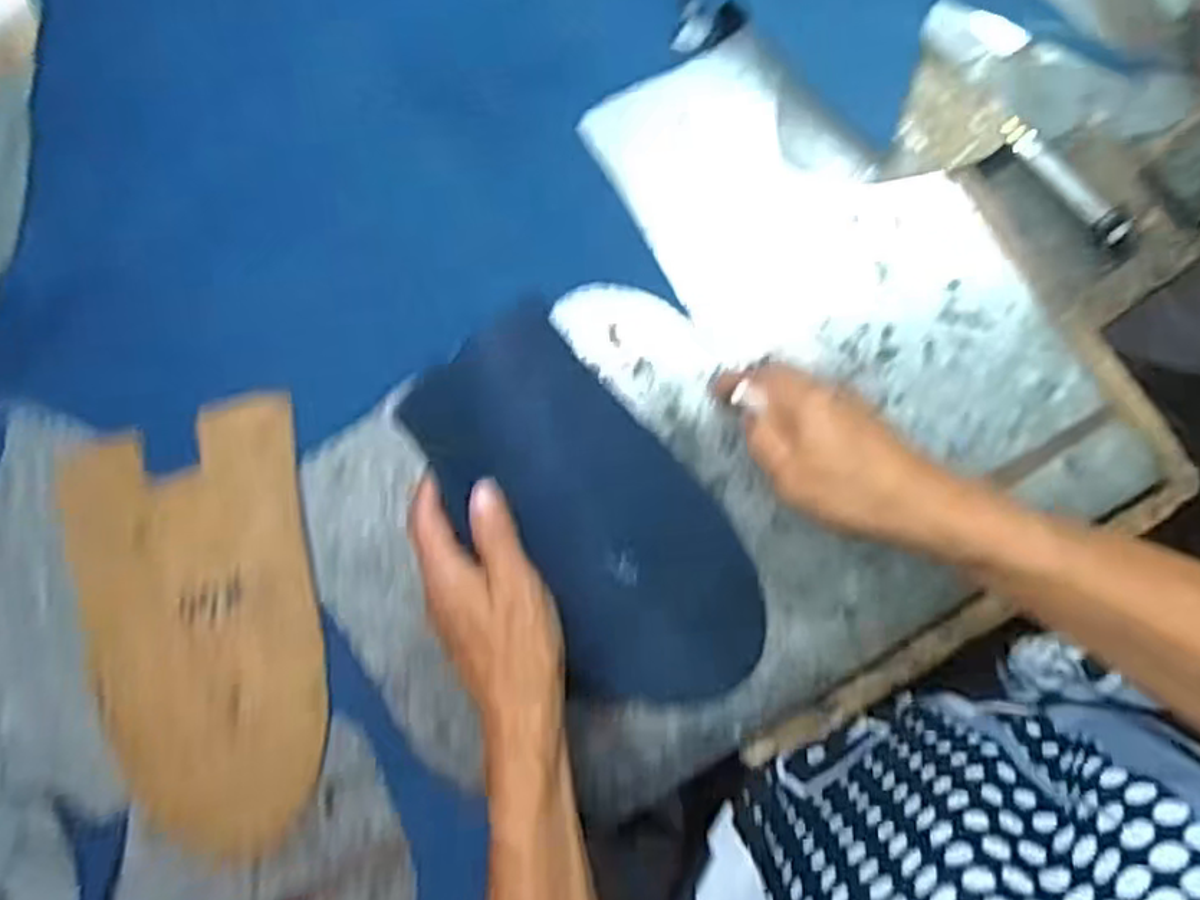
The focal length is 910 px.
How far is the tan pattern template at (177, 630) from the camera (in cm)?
54.4
